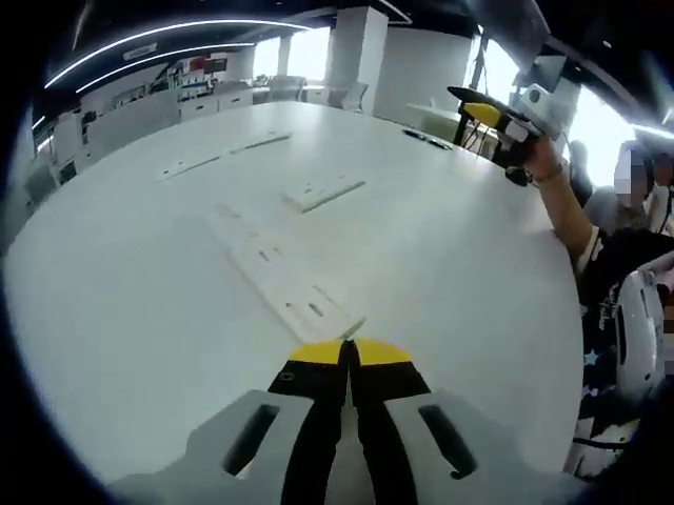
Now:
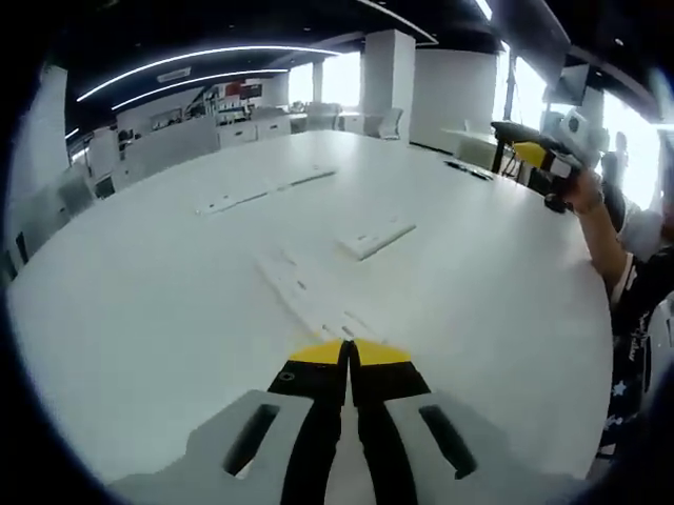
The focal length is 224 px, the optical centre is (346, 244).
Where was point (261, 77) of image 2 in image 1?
[227, 51]
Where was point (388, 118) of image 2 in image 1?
[352, 92]
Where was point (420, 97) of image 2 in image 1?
[388, 73]
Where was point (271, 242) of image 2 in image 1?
[219, 199]
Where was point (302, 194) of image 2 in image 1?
[254, 156]
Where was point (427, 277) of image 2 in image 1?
[374, 228]
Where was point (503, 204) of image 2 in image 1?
[464, 174]
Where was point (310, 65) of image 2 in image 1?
[277, 39]
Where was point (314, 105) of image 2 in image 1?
[278, 79]
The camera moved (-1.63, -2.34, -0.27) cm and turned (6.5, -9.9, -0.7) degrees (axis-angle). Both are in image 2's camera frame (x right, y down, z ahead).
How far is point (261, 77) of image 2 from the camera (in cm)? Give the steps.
Match in image 1: (227, 51)
Lens distortion: too large to triangulate
Depth ≈ 448.3 cm
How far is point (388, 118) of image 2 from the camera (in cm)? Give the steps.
Match in image 1: (352, 92)
Lens distortion: too large to triangulate
Depth ≈ 282.4 cm
